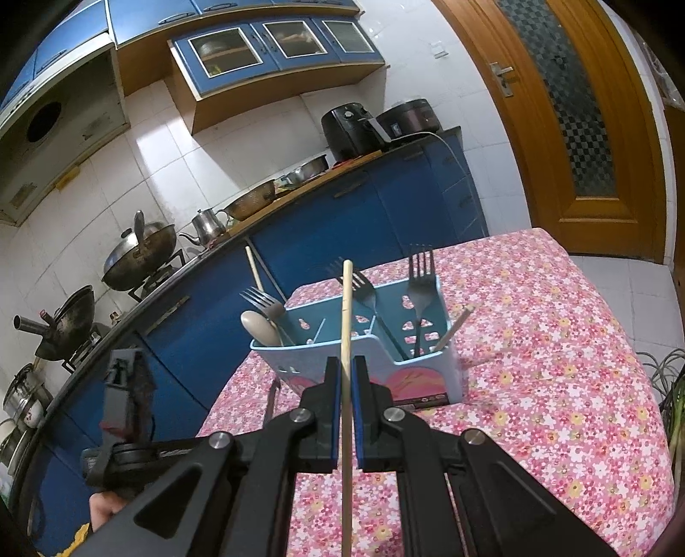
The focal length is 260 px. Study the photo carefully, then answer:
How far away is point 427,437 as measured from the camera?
0.069 m

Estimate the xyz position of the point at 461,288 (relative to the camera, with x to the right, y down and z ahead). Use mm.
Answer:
(171, -13, 354)

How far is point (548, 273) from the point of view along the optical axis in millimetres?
279

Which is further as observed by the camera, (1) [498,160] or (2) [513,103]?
(1) [498,160]

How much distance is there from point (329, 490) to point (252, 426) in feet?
0.531

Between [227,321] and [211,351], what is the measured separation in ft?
0.301

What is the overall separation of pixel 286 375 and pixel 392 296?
13.9 centimetres

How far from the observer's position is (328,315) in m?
0.277

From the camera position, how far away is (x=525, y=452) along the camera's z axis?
5.46 inches

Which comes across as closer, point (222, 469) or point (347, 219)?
point (222, 469)

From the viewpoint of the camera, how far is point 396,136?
1.158 m

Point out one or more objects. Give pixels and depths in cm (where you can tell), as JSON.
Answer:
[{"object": "wooden door", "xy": [569, 128]}, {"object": "spoon", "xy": [259, 327], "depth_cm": 27.0}, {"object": "light blue utensil holder", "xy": [366, 351]}, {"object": "pink floral tablecloth", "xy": [534, 364], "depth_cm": 20.1}, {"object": "wooden chopstick", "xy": [346, 309]}, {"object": "blue kitchen counter", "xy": [325, 205], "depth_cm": 76.7}]

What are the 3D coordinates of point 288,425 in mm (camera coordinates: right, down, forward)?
(-17, 40, 74)

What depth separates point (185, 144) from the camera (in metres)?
0.886

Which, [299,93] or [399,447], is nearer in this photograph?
[399,447]

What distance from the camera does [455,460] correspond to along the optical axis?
6.2cm

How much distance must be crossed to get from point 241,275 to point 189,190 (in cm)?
65.1

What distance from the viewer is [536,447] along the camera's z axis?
13.6 centimetres
